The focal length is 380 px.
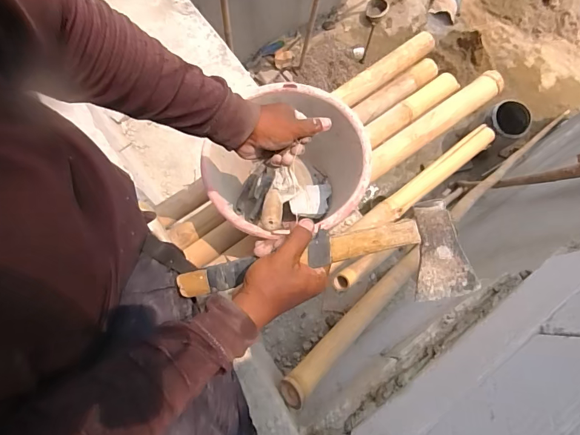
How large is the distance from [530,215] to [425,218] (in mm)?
1695

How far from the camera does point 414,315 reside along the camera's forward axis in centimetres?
126.3

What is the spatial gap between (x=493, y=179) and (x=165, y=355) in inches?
100.85

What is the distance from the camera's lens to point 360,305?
1.15 meters

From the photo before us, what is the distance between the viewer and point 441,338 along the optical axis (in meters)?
0.86

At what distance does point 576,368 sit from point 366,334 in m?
0.85

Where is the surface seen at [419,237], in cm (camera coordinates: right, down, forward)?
(13.0, 2.0, 38.6)

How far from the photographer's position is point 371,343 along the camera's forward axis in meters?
1.22

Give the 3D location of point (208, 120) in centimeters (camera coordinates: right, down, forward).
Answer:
(-9.5, -11.3, 43.5)

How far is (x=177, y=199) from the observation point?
820mm

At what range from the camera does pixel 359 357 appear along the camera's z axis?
3.753 feet

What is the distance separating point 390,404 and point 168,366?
0.56 m

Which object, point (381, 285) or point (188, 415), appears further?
point (381, 285)

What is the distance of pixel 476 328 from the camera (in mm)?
803

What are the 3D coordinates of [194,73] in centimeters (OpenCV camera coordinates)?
(-10.8, -16.2, 41.9)

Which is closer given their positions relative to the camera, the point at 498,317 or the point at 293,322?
the point at 498,317

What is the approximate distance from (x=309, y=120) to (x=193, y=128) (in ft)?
0.52

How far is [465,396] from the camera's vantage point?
602 millimetres

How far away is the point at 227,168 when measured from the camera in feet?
2.42

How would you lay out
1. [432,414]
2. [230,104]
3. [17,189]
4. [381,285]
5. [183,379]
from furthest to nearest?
[381,285] > [432,414] > [230,104] > [183,379] > [17,189]

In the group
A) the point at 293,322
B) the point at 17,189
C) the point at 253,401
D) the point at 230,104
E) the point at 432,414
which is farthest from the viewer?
the point at 293,322

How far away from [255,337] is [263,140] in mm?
234

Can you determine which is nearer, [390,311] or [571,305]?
[571,305]
